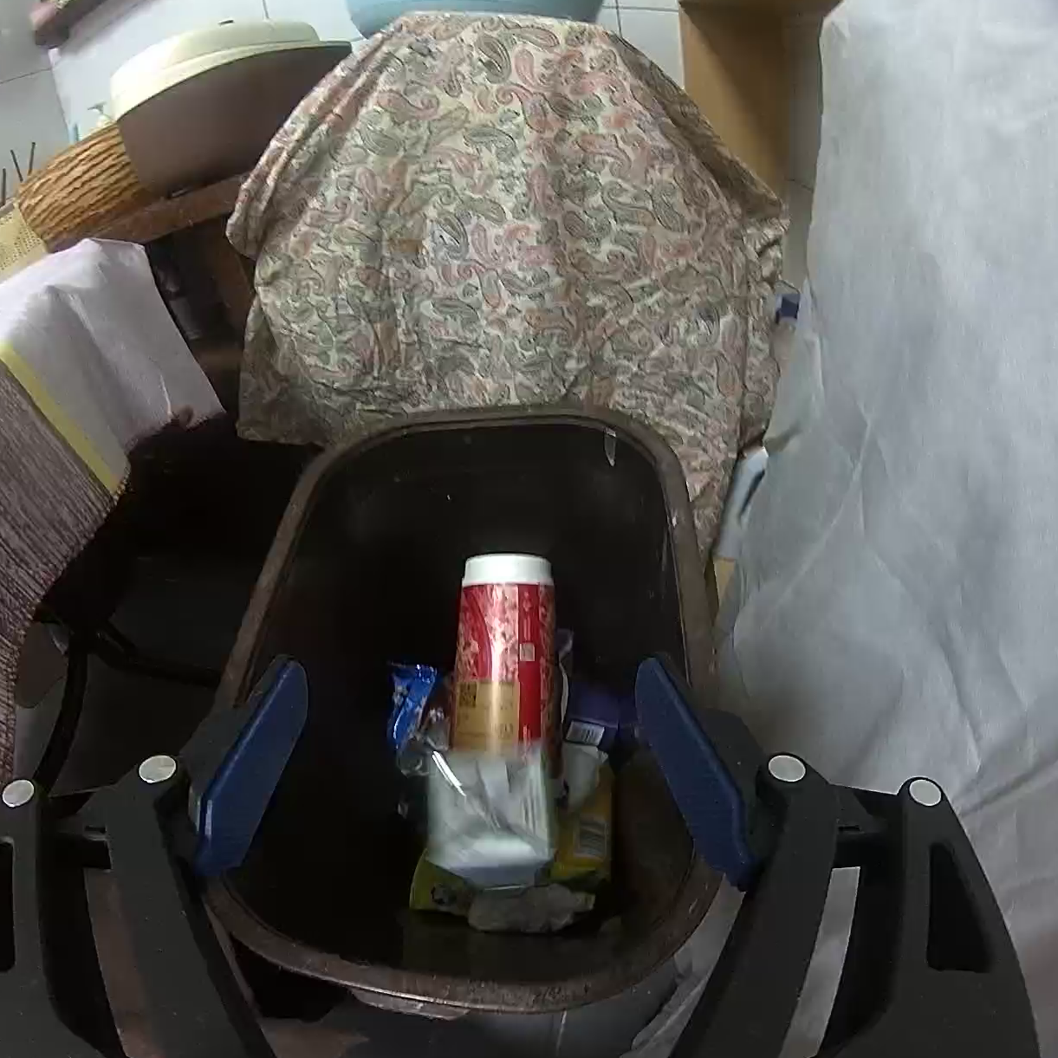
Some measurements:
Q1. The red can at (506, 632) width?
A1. Somewhere near 6.4 cm.

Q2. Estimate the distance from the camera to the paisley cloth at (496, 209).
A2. 41.1 cm.

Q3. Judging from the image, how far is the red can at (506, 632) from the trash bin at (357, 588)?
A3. Close to 9.9 cm.

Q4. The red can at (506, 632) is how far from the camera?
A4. Maybe 33.7 cm.

